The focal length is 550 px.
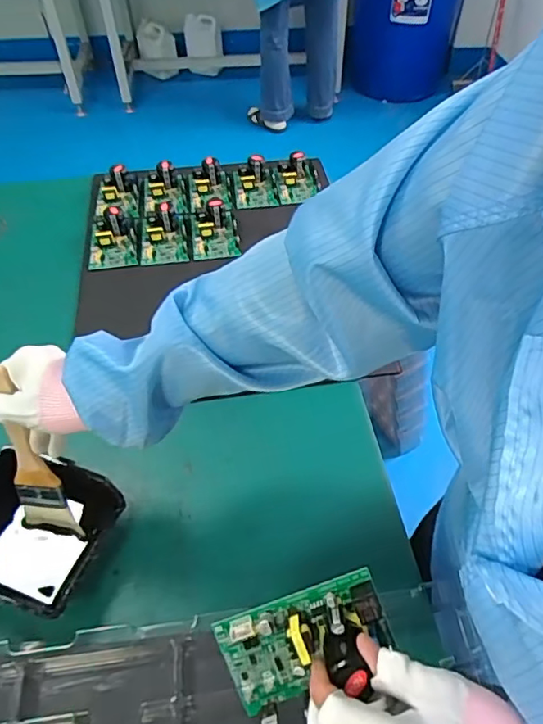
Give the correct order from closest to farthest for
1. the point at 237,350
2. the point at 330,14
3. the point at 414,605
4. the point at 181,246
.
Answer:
the point at 237,350 → the point at 414,605 → the point at 181,246 → the point at 330,14

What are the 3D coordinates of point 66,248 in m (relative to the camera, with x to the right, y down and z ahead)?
(-0.333, -0.188, 0.909)

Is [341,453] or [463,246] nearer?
[463,246]

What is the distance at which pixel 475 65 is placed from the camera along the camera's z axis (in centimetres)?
209.3

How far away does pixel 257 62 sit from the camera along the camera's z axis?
2.234 m

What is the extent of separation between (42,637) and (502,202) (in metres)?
0.507

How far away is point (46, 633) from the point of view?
509 millimetres

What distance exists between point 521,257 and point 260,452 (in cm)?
43.2

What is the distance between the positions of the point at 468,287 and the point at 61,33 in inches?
99.11

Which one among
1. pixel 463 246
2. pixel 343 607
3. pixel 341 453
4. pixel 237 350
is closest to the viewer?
pixel 463 246

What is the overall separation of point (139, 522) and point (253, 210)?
1.656 feet

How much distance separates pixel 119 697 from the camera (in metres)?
0.477

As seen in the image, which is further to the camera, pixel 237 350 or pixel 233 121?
pixel 233 121

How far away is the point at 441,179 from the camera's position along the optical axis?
0.279 m

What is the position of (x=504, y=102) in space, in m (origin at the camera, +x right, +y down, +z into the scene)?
(0.107, -0.119, 0.240)

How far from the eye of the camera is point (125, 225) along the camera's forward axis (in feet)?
2.702

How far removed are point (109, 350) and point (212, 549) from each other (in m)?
0.255

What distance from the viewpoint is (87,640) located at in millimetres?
498

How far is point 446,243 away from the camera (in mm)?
277

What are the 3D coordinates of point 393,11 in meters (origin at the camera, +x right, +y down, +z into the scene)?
(0.428, -1.234, 1.837)

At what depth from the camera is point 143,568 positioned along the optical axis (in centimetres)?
54.5

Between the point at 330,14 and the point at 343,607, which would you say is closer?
the point at 343,607

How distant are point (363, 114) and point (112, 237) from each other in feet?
5.482
